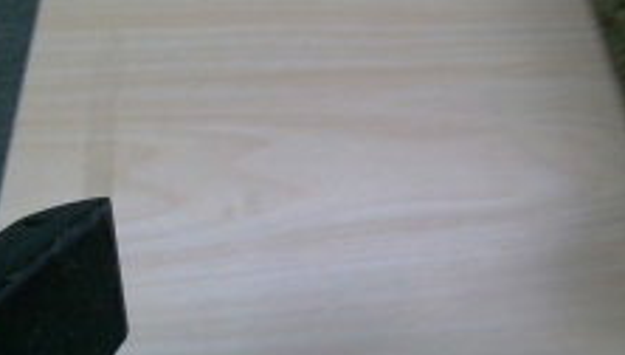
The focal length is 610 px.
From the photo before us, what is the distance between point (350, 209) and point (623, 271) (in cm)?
9.3

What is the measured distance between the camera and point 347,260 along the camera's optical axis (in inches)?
7.79

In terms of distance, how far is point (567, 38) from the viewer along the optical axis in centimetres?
24.5

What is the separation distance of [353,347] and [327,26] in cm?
13.2

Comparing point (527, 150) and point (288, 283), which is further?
point (527, 150)

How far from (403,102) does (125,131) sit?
0.333ft

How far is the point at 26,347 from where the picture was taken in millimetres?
73

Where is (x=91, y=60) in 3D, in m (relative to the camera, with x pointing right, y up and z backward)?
(-0.083, 0.044, -0.247)

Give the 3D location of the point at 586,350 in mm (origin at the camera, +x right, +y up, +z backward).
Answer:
(85, -53, -178)

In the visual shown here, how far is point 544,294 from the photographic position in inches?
7.41

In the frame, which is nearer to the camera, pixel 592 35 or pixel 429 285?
pixel 429 285

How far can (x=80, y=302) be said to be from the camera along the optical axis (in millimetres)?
84

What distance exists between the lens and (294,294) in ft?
0.632

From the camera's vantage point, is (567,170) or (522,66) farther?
(522,66)

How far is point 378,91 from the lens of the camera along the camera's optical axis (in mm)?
234

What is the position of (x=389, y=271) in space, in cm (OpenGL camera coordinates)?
(2.5, -3.1, -19.5)

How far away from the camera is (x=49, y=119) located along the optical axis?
0.763 ft

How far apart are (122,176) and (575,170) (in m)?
0.159

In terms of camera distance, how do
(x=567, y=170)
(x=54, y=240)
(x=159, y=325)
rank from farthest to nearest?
(x=567, y=170) → (x=159, y=325) → (x=54, y=240)

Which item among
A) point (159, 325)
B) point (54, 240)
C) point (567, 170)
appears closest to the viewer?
point (54, 240)

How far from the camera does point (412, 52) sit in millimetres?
244

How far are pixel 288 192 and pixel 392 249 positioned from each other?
0.041 m

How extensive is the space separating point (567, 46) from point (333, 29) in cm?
9.5
